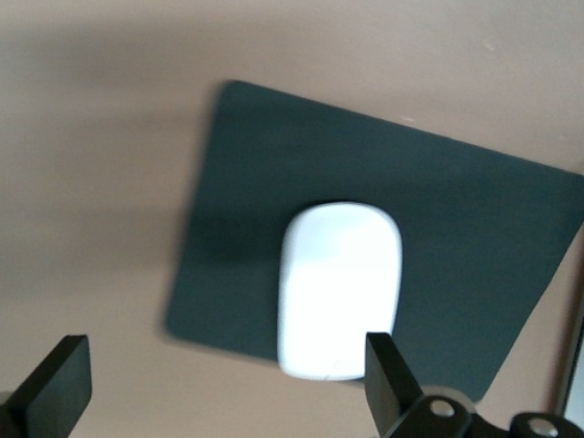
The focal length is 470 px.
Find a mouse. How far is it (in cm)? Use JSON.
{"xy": [341, 289], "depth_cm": 23.8}
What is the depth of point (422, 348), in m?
0.28
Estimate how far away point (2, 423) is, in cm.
10.2
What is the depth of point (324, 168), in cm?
24.4
